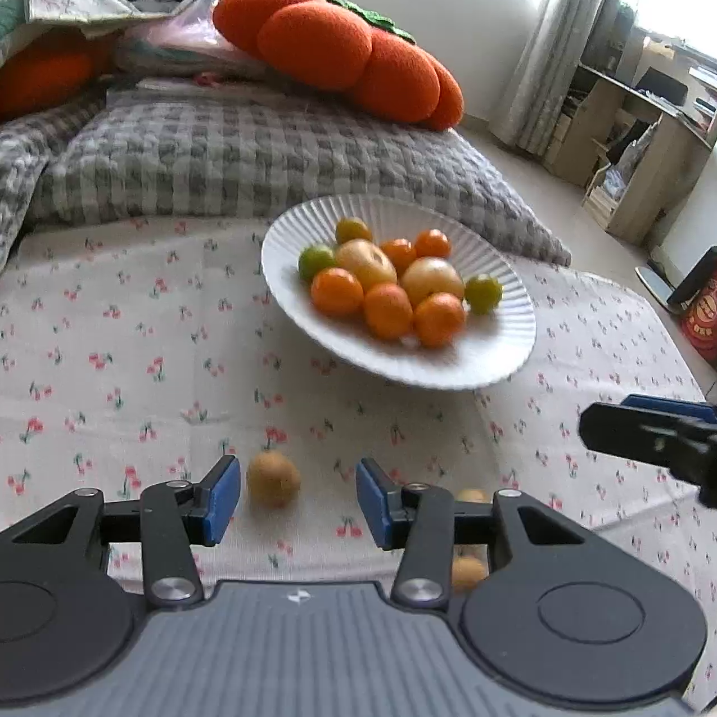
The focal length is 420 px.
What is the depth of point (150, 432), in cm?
23.7
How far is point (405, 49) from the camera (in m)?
0.38
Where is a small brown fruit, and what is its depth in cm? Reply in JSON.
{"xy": [274, 479], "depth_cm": 20.9}
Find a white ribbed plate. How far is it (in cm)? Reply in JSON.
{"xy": [493, 347], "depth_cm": 27.6}
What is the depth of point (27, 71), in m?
0.34
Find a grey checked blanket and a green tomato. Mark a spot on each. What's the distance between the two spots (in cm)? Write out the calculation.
Grey checked blanket: pixel (196, 152), depth ~ 34.4 cm
Green tomato: pixel (315, 258), depth ~ 28.3 cm
Difference across the image ~ 16.4 cm
Depth difference = 34.4 - 28.3 = 6.1 cm
Straight-line distance = sqrt(difference across the image**2 + depth difference**2) = sqrt(16.4**2 + 6.1**2) = 17.5 cm
